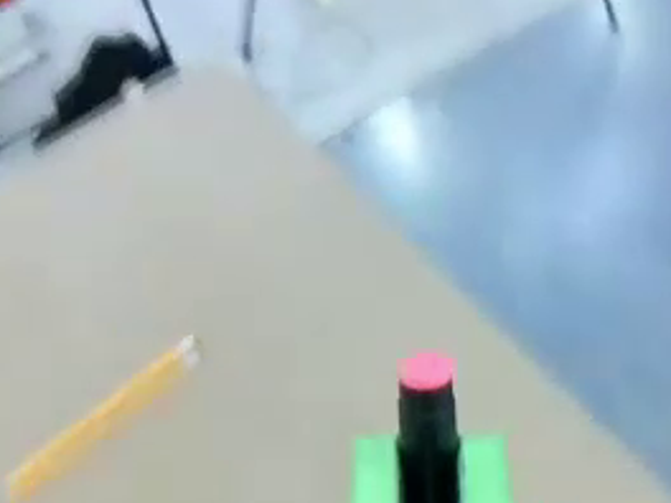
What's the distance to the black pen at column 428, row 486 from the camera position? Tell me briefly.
Estimated at 0.4 feet.
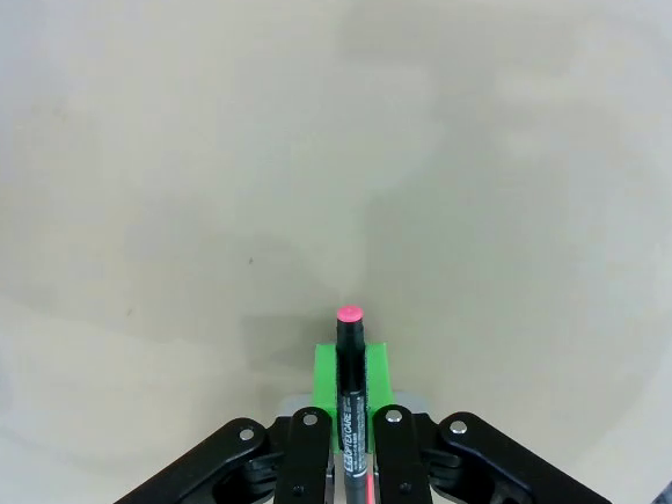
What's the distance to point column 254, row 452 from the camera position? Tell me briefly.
Estimated at 0.3 feet.
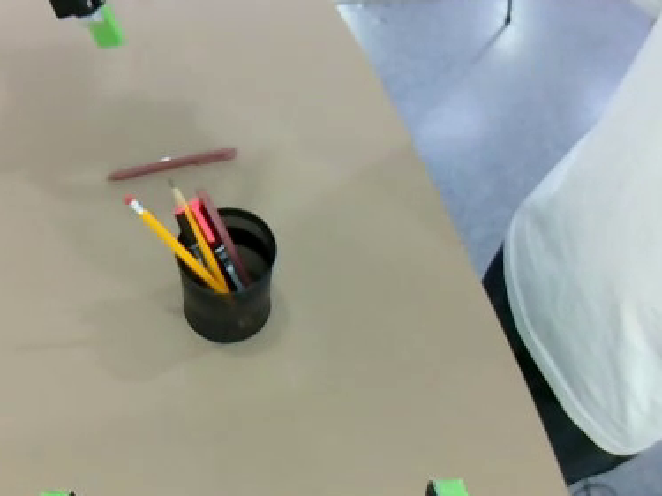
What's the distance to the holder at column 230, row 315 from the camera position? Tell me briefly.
Estimated at 1.7 feet.
